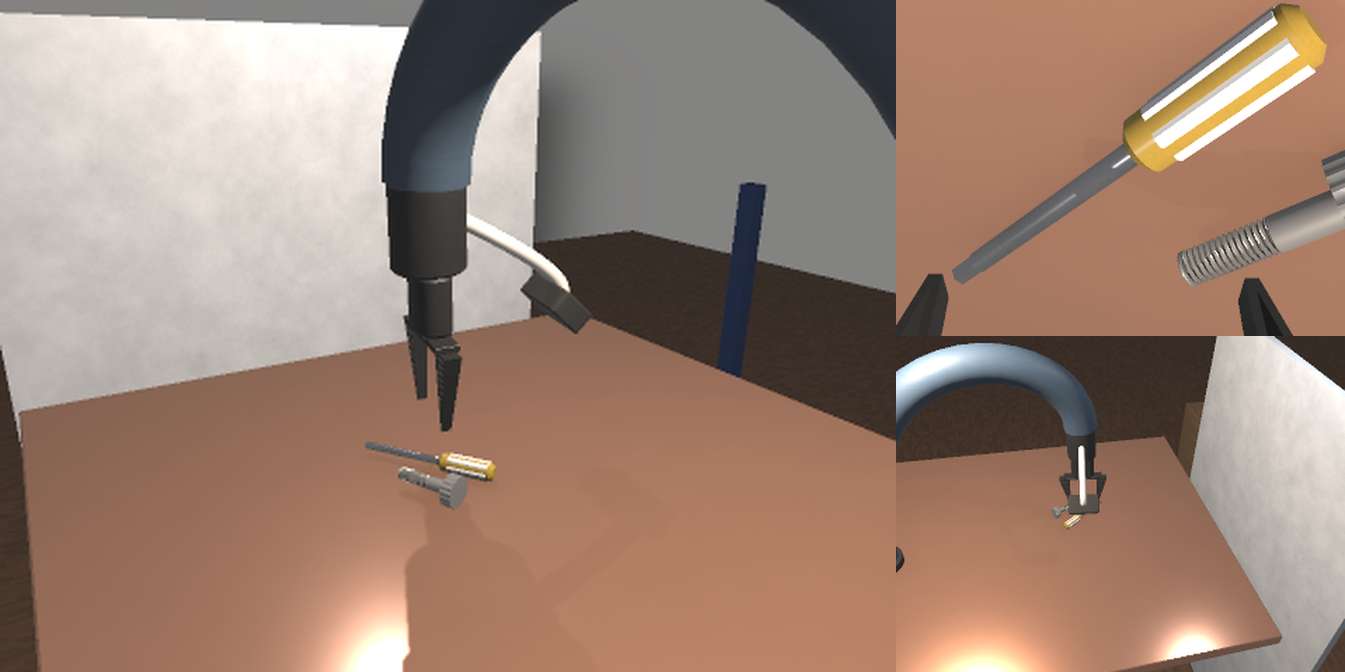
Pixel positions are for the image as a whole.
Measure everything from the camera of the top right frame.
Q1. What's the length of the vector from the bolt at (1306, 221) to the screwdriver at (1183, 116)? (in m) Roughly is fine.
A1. Roughly 0.05 metres in a straight line.

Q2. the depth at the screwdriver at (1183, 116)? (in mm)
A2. It's about 152 millimetres away.

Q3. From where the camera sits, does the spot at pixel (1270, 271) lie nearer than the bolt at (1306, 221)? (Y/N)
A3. N

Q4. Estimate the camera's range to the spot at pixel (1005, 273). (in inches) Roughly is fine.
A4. I'd estimate 9 inches.

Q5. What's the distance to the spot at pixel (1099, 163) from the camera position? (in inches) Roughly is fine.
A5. Its depth is about 7 inches.

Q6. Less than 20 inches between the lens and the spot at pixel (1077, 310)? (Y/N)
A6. Y

